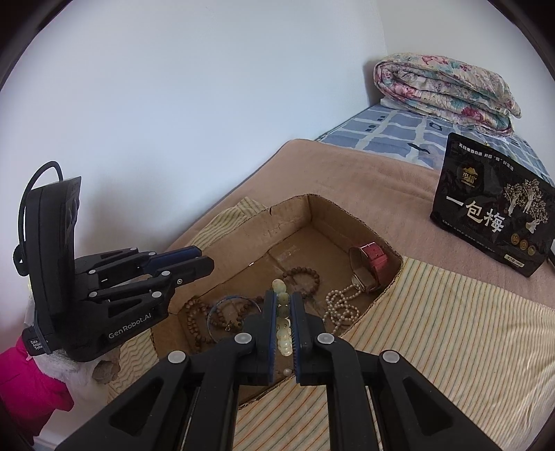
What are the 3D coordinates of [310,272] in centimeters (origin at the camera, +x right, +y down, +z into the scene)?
(4.0, 3.9, 26.3)

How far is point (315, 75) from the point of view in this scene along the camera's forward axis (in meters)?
0.515

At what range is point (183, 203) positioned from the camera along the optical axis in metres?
0.397

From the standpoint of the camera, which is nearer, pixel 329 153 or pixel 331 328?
pixel 331 328

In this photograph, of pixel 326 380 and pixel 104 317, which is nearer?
pixel 326 380

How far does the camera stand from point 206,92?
32.5cm

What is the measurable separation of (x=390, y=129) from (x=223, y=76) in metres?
0.572

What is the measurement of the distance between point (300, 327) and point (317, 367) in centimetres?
2.2

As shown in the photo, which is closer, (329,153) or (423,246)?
(423,246)

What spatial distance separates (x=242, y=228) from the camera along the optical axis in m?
0.271

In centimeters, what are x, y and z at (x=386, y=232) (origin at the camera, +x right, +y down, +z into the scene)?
(16.4, -1.3, 29.5)

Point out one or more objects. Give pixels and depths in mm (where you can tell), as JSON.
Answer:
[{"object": "loose pearl", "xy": [286, 371], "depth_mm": 192}, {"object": "bracelet", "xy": [283, 319]}]

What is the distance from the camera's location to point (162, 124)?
296mm

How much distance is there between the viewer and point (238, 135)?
0.428 m

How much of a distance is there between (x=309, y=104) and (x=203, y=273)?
605 millimetres

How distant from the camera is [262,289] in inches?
10.56

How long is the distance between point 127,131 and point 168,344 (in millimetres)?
328

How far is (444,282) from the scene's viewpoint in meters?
0.215
